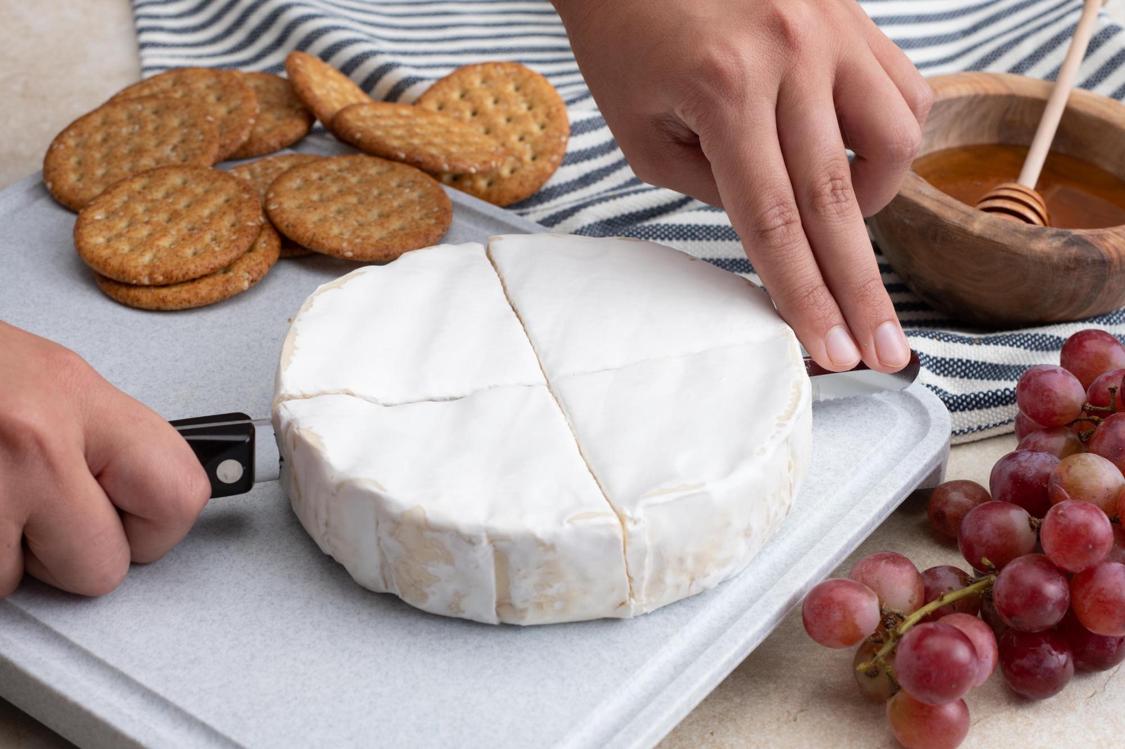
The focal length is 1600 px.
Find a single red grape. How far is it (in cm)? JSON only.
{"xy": [840, 613], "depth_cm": 41.3}
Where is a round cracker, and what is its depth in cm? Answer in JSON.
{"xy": [169, 225], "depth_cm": 53.8}
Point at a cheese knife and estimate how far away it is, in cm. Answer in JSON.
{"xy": [260, 452], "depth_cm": 45.2}
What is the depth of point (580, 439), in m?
0.430
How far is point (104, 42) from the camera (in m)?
0.755
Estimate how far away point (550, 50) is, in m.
0.739
